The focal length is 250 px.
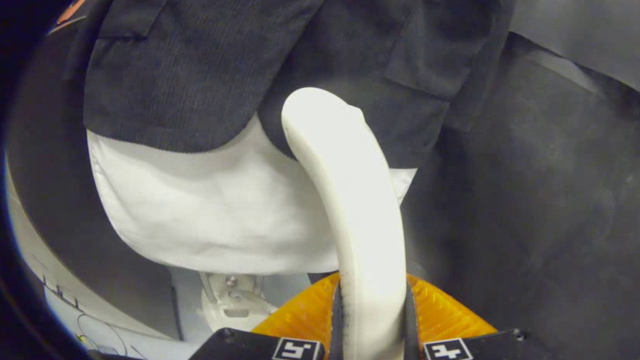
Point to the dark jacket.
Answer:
(280, 25)

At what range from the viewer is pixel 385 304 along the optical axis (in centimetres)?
9.9

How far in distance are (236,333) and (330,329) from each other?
0.125ft

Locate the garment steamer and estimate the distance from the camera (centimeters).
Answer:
(351, 218), 11.4 centimeters

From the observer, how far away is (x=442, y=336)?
69 millimetres

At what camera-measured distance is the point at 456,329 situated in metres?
0.071

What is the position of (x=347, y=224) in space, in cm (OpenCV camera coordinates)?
(1.2, 2.4, 11.4)

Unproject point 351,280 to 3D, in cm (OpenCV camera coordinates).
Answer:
(1.2, 5.4, 10.9)

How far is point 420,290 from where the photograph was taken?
0.112 meters

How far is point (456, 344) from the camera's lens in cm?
5.6

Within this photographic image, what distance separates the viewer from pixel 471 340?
0.182 feet

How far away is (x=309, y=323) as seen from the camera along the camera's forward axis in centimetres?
8.9

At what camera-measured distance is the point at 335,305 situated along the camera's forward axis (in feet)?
0.344
